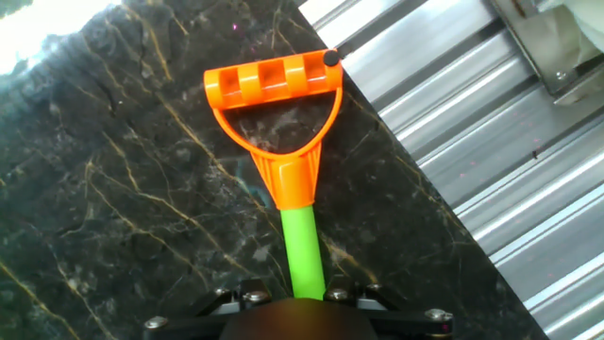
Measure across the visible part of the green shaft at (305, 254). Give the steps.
Physical size ≈ 1.8 cm
Endpoints: (287, 257), (319, 252)
Apparent size = √((319 − 287)² + (257 − 252)²) = 32 px
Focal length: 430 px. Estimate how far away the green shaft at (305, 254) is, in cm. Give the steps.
Distance from the camera = focal length × physical size ÷ apparent size = 430 × 1.8 ÷ 32 = 24.2 cm
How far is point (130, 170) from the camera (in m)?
0.26
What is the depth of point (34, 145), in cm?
26.3
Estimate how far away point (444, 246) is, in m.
0.27
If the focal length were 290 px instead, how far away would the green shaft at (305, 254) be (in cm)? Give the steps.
Distance from the camera = focal length × physical size ÷ apparent size = 290 × 1.8 ÷ 32 = 16.3 cm
